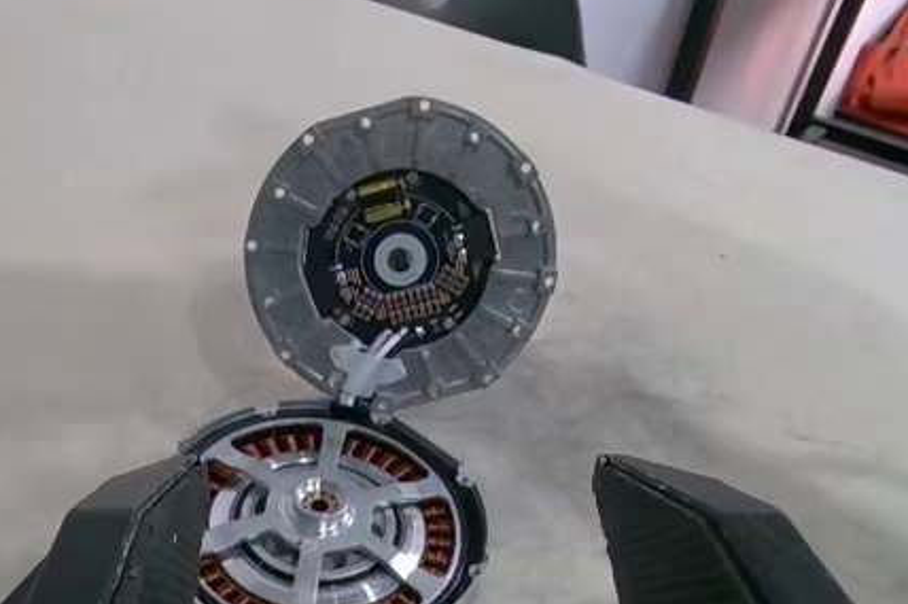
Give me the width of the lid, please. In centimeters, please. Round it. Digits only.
9
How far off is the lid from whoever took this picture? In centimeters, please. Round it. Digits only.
24
